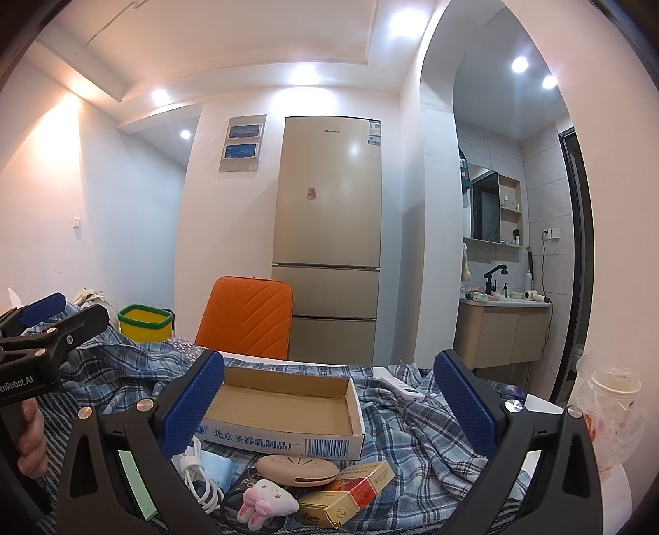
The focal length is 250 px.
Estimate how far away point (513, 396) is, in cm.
34.6
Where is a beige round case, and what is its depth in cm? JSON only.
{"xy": [280, 468], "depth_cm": 17.9}
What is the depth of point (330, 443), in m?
0.242
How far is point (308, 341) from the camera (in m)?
1.216
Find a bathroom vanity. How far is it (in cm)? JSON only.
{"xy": [495, 333], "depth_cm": 126.7}
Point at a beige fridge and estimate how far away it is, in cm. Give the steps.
Location: (325, 253)
Endpoints: (274, 236), (380, 242)
Apparent span = √((380 - 274)² + (242 - 236)²) = 106 px
Actual span ≈ 51.2 cm
Distance from the camera = focal length · actual span / apparent span = 250 · 51.2 / 106 = 120.8 cm
